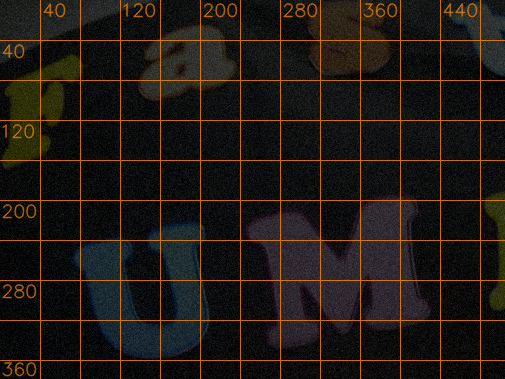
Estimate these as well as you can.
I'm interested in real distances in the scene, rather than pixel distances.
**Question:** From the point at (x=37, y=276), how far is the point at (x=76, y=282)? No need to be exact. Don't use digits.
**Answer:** fourteen centimetres

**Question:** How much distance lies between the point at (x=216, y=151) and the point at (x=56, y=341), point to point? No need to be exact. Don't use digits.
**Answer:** seventy centimetres

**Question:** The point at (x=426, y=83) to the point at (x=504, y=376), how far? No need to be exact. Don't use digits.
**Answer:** eighty-four centimetres

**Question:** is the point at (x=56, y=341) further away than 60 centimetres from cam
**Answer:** yes

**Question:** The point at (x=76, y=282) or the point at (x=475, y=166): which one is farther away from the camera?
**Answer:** the point at (x=76, y=282)

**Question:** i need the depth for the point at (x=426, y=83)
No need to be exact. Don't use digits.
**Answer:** eighty centimetres

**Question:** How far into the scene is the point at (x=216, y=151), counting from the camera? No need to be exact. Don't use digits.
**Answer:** eighty-five centimetres

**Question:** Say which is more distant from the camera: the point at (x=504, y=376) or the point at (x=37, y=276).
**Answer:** the point at (x=37, y=276)

